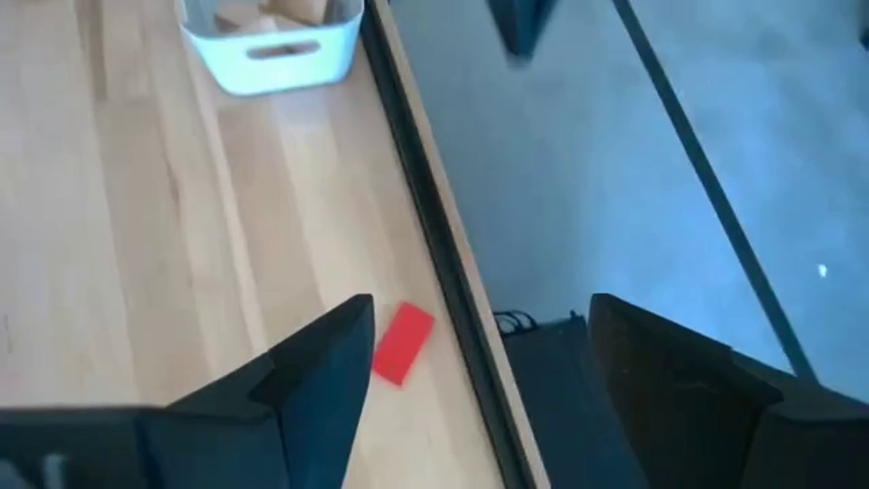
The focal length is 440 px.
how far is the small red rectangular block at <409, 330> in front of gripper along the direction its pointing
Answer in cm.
22.3 centimeters ahead.
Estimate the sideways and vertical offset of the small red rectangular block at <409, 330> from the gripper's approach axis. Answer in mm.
Move 30 millimeters left and 143 millimeters down.
